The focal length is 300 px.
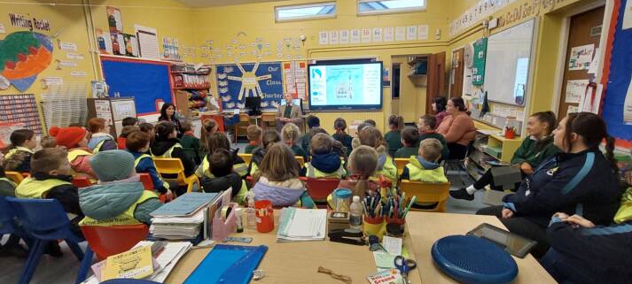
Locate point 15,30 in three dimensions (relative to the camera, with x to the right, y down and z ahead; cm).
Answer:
(-385, -143, 380)

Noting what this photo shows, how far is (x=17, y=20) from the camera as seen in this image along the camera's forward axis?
382 cm

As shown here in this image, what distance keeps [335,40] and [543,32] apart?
4.63 metres

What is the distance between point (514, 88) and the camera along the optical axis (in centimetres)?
376

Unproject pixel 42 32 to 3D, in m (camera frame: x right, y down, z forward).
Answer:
(-3.80, -1.53, 4.13)

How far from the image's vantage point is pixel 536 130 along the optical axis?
2.72 metres

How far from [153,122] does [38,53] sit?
2331 millimetres

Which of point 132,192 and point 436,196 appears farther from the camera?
point 436,196

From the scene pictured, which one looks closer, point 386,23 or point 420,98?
point 386,23

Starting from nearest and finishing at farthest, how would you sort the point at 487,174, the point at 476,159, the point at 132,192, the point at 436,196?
1. the point at 132,192
2. the point at 436,196
3. the point at 487,174
4. the point at 476,159

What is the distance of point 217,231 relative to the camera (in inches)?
50.6

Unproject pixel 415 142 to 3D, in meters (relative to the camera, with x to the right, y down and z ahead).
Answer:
(1.05, 0.01, 3.19)

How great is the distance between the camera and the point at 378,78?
21.8 ft

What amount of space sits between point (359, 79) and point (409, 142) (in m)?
3.79

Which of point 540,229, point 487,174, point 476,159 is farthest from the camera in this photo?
point 476,159

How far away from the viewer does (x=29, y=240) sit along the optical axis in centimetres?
235

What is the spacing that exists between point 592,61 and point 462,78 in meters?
3.27

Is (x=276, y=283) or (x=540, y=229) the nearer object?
(x=276, y=283)

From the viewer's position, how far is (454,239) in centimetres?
119

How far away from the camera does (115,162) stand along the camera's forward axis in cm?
155

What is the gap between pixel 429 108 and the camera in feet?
25.0

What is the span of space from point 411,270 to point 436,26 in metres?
6.94

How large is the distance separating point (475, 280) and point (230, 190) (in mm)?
1096
